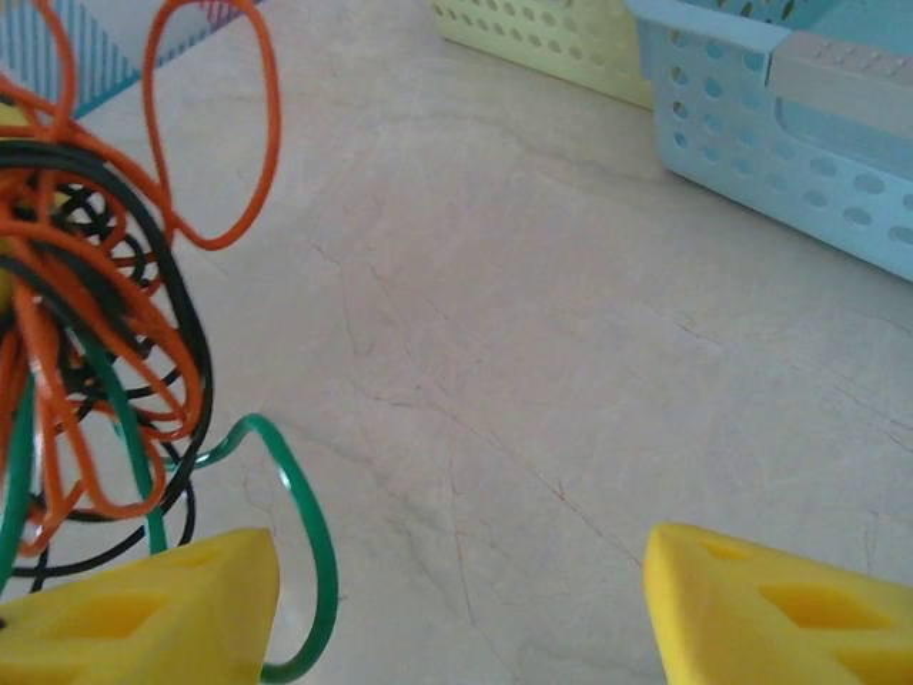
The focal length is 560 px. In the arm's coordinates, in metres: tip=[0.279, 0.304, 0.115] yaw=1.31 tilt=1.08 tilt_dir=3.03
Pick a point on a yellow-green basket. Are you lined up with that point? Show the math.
Yellow-green basket: at (581, 42)
Going straight down, the gripper lands at: (546, 635)
Gap right in the picture ≈ 0.049 m
Gap up in the picture ≈ 0.256 m
Picture right, in the arm's axes = (cos(yaw), sin(yaw)) = (cos(1.31), sin(1.31)) = (0.258, 0.966)
Picture up, in the arm's axes = (-sin(yaw), cos(yaw)) = (-0.966, 0.258)
Move = gap right · picture right + gap up · picture up = 0.049 · (0.258, 0.966) + 0.256 · (-0.966, 0.258) = (-0.235, 0.113) m
Goal = tip + move = (0.279, 0.304) + (-0.235, 0.113) = (0.044, 0.417) m
Distance to move = √((-0.235)² + 0.113²) = 0.261 m
Lined up (within 0.02 m)? 0.261 ≥ 0.02, so no
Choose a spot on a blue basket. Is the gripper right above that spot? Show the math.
Blue basket: at (785, 96)
Going straight down, the gripper lands at: (546, 635)
Gap right in the picture ≈ 0.094 m
Gap up in the picture ≈ 0.126 m
Picture right, in the arm's axes = (cos(yaw), sin(yaw)) = (cos(1.31), sin(1.31)) = (0.258, 0.966)
Picture up, in the arm's axes = (-sin(yaw), cos(yaw)) = (-0.966, 0.258)
Move = gap right · picture right + gap up · picture up = 0.094 · (0.258, 0.966) + 0.126 · (-0.966, 0.258) = (-0.097, 0.123) m
Goal = tip + move = (0.279, 0.304) + (-0.097, 0.123) = (0.182, 0.427) m
Distance to move = √((-0.097)² + 0.123²) = 0.157 m
Lined up (within 0.02 m)? 0.157 ≥ 0.02, so no
